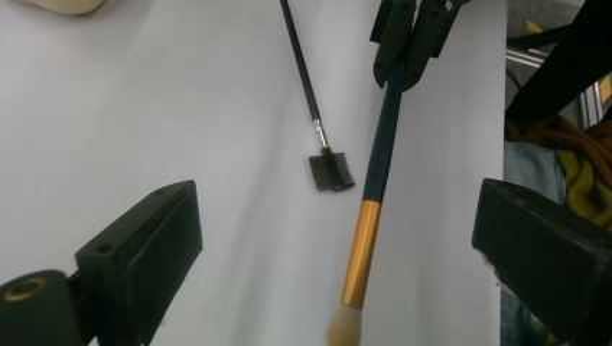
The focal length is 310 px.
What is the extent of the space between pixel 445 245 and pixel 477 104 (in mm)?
114

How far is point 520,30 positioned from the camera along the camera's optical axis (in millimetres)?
1273

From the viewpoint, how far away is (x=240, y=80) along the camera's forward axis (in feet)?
0.698

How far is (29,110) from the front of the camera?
0.606ft

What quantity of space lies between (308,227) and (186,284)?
2.86 inches

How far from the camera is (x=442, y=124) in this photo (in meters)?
0.224

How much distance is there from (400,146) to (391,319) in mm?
109

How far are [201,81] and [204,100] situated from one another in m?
0.015

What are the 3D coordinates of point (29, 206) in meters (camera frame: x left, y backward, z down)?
(0.148, -0.167, 0.018)

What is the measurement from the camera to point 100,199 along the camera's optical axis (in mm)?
173

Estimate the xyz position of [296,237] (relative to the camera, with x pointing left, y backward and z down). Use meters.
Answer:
(0.005, -0.182, 0.038)

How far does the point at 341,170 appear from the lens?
0.645 feet

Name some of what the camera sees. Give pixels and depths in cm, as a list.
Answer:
- thin black comb-headed brush [318,121]: 20.6 cm
- thick makeup brush [376,179]: 11.6 cm

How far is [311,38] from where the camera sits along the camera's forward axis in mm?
234

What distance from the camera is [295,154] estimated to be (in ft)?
0.654

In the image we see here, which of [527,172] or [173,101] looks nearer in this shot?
[173,101]

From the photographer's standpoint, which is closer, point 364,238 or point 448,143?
point 364,238

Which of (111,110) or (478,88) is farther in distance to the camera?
(478,88)
